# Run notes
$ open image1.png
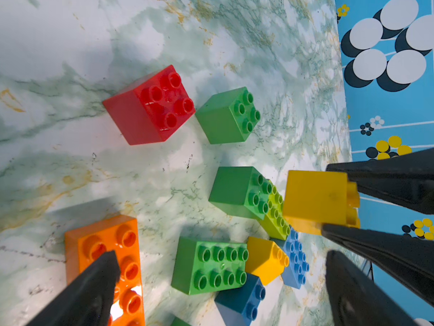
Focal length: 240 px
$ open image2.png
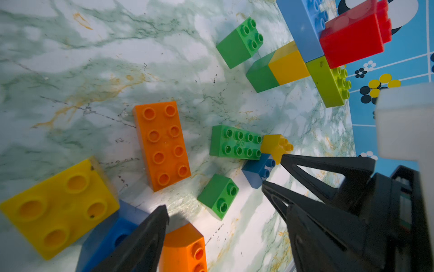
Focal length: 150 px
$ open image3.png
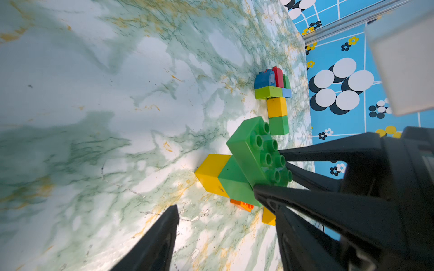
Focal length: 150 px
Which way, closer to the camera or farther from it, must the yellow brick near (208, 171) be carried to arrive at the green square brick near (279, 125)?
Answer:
farther
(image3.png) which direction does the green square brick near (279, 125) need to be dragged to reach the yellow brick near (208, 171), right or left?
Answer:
left
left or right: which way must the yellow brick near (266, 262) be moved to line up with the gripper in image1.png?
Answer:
left
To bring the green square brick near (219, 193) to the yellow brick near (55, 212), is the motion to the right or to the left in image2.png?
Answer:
left
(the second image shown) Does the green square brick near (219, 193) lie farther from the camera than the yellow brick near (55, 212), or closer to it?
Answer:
farther
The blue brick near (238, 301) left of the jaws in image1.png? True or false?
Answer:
false
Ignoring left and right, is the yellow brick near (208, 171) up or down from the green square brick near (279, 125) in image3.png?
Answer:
down
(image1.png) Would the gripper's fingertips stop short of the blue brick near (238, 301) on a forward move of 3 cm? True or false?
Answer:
true
